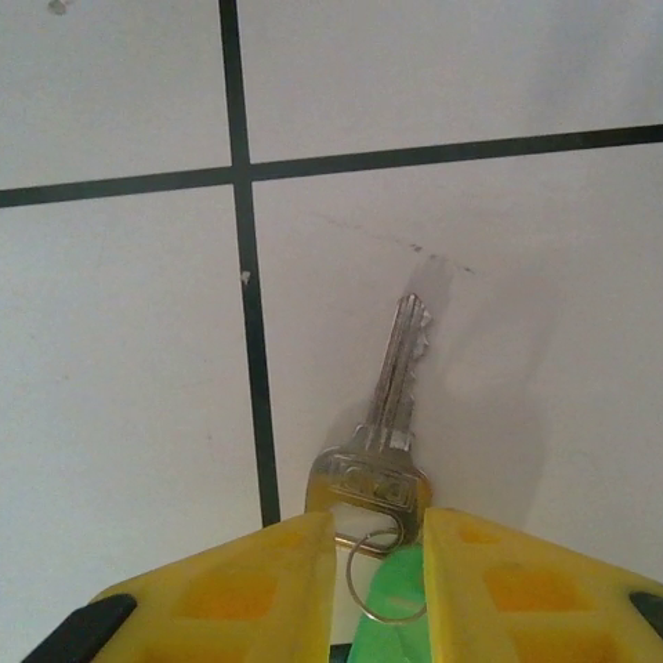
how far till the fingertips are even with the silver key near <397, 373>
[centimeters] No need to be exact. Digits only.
3
